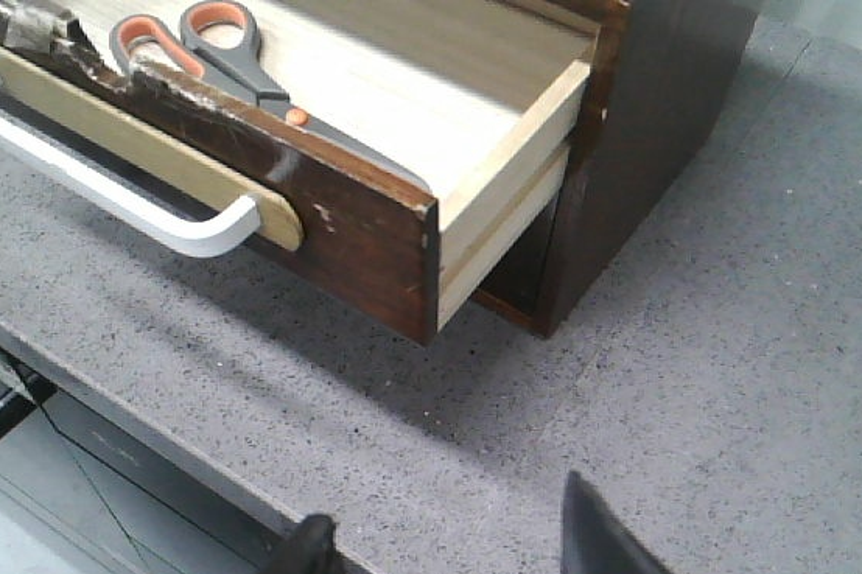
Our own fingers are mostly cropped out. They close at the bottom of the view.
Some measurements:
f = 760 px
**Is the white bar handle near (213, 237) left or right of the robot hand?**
left

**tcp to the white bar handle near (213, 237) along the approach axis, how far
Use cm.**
18.7

